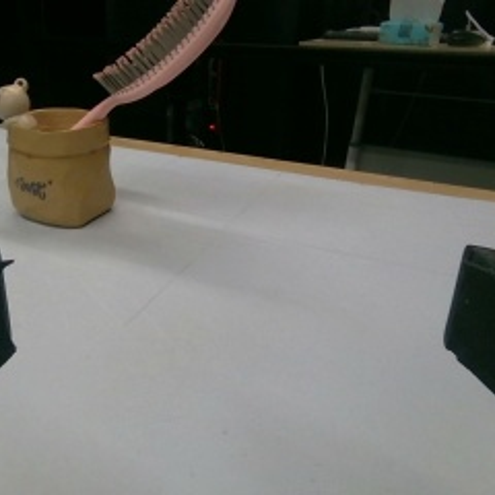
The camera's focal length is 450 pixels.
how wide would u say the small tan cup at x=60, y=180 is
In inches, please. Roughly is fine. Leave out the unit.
3
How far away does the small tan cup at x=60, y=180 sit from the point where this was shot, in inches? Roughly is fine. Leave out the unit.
13
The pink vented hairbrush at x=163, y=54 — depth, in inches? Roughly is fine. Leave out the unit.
12
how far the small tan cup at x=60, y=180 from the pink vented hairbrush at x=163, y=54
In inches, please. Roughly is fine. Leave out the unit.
5
